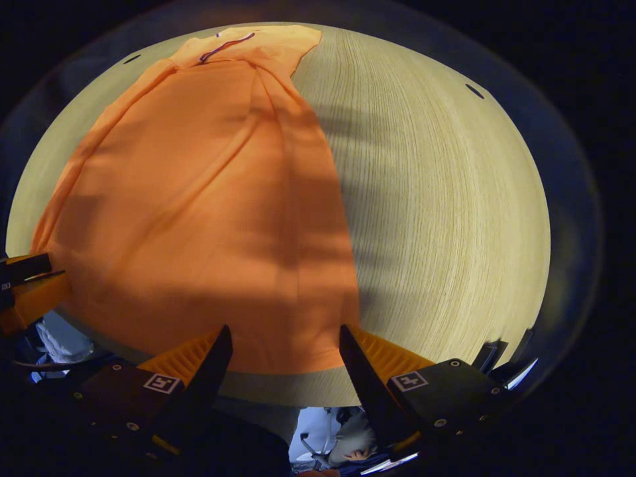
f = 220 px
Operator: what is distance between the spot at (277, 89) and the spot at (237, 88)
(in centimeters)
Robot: approximately 4.2 centimetres
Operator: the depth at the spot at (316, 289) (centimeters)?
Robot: approximately 14.0 centimetres
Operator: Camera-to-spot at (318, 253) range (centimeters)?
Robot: approximately 14.4 centimetres
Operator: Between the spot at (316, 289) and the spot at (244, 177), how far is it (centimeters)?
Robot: approximately 10.6 centimetres
